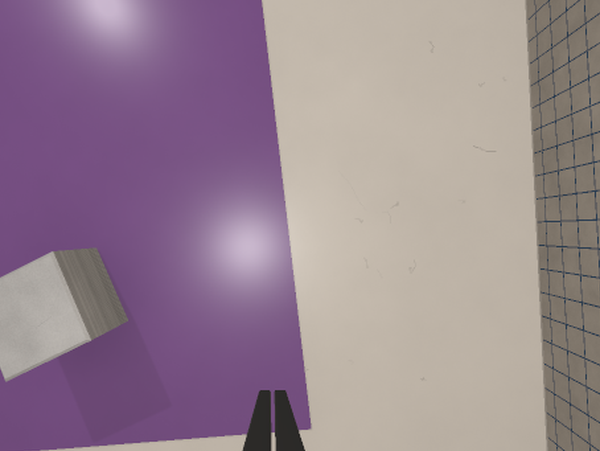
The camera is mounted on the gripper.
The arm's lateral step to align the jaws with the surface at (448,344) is 10.5 centimeters to the right.
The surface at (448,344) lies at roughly 24.6 centimeters from the camera.
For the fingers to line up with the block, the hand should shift 11.3 centimeters to the left.
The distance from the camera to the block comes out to 21.4 centimeters.
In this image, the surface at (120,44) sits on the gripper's left.
